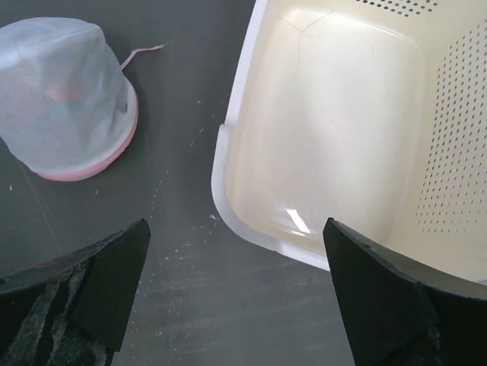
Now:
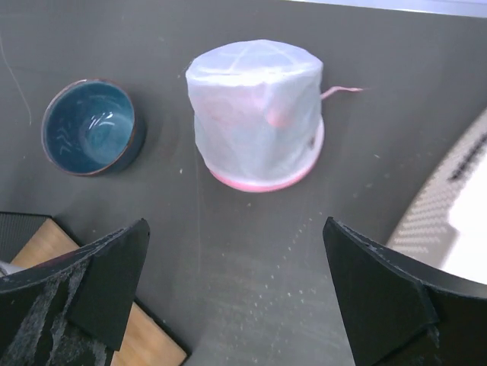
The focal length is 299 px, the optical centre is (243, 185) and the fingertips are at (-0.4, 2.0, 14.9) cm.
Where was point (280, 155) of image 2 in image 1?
[89, 129]
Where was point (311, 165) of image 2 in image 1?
[132, 129]
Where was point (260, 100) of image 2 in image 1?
[32, 78]
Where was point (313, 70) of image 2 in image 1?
[81, 34]
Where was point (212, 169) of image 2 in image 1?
[39, 171]
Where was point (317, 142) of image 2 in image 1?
[130, 105]
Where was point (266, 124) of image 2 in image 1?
[52, 101]
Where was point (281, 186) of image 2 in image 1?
[111, 159]
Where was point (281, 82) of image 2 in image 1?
[45, 53]
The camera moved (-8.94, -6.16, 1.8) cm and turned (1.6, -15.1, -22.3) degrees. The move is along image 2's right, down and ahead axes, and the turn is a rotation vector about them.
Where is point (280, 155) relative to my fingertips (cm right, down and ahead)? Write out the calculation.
Match in image 1: (89, 129)
Lens distortion: small
Without the rotation = (89, 129) rotated by (-1.6, 15.1, 22.3) degrees = (205, 107)
Parallax in x = 205 - 280 = -75 px
Pixels from centre = 205 - 243 = -38 px
Depth = (focal length * move right - pixels from centre * move ahead) / parallax = (299 * (-8.94) - (-38) * 1.8) / (-75) = (-2673.06 - (-68.4)) / (-75) = -2604.66 / (-75) = 34.7 cm
Right of the camera = (x - centre x) * depth / focal length = (280 - 243) * 34.7 / 299 = 4.3 cm
Down from the camera = (y - centre y) * depth / focal length = (155 - 185) * 34.7 / 299 = -3.5 cm
From the fingertips = (right, down, depth) - fingertips = (4.3, -3.5, 34.7) - (-0.4, 2.0, 14.9) = (4.7, -5.5, 19.8) cm
Is that point where the fingertips would close? no
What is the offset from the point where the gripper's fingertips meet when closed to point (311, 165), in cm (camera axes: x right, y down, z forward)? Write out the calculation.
Match in image 1: (132, 129)
Lens distortion: small
Without the rotation = (132, 129) rotated by (-1.6, 15.1, 22.3) degrees = (240, 119)
Parallax in x = 240 - 311 = -71 px
Pixels from centre = 240 - 243 = -3 px
Depth = (focal length * move right - pixels from centre * move ahead) / parallax = (299 * (-8.94) - (-3) * 1.8) / (-71) = (-2673.06 - (-5.4)) / (-71) = -2667.66 / (-71) = 37.6 cm
Right of the camera = (x - centre x) * depth / focal length = (311 - 243) * 37.6 / 299 = 8.6 cm
Down from the camera = (y - centre y) * depth / focal length = (165 - 185) * 37.6 / 299 = -2.5 cm
From the fingertips = (right, down, depth) - fingertips = (8.6, -2.5, 37.6) - (-0.4, 2.0, 14.9) = (9.0, -4.5, 22.7) cm
Is that point where the fingertips would close? no
